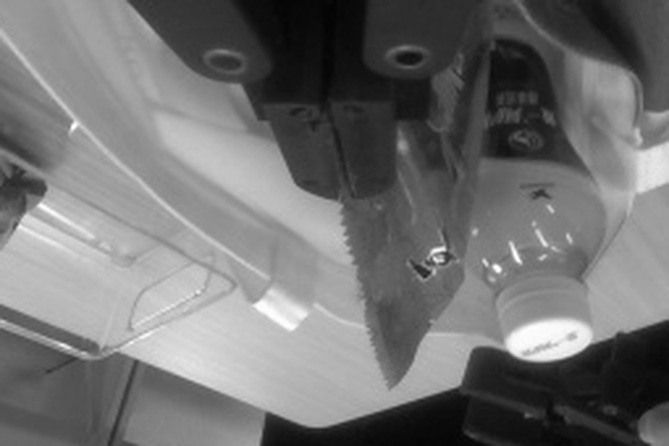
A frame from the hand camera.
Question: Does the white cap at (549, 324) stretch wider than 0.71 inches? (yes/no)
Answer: Yes

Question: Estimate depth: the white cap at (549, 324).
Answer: 7.1 inches

